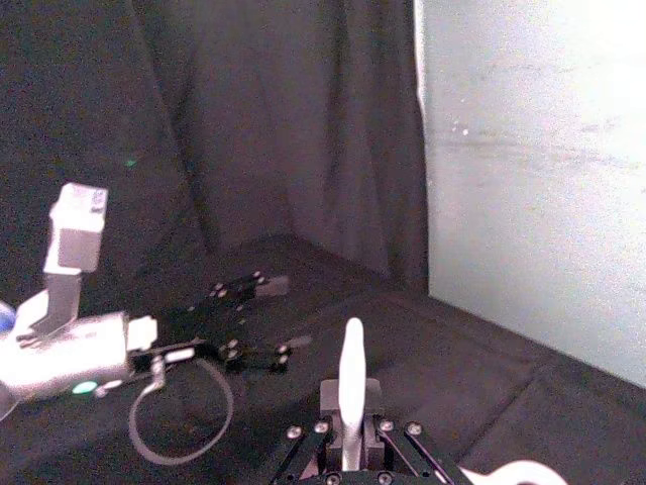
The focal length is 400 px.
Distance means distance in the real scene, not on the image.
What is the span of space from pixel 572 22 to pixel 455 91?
8.66 inches

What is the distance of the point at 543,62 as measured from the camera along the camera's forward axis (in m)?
0.634

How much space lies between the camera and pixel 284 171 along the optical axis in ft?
2.750

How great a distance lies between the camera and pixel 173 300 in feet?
2.184

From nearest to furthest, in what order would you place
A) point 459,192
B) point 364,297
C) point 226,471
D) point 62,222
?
1. point 62,222
2. point 226,471
3. point 364,297
4. point 459,192

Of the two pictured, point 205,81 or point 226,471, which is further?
point 205,81

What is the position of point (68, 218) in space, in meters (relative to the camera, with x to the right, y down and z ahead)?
(-0.148, -0.014, 0.229)

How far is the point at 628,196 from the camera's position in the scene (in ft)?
1.971

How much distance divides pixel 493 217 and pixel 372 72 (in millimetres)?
378

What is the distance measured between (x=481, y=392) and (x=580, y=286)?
43.1cm

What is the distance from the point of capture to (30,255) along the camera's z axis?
67.2 cm

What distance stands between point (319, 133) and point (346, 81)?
0.116 meters

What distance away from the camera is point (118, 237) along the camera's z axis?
0.732 metres

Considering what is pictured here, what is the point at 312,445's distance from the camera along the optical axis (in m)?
0.119

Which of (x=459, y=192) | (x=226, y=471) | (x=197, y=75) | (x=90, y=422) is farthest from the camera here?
(x=459, y=192)

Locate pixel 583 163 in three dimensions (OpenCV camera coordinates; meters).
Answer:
(0.422, -0.129, 0.635)

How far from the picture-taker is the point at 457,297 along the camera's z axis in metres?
0.942

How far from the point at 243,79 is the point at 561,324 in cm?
76.0

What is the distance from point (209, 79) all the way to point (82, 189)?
1.747 ft

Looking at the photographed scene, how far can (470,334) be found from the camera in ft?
1.589

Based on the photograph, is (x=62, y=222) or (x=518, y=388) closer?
(x=62, y=222)

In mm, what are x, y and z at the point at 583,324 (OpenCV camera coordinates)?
(479, 149, 721)

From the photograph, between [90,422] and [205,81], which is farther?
[205,81]
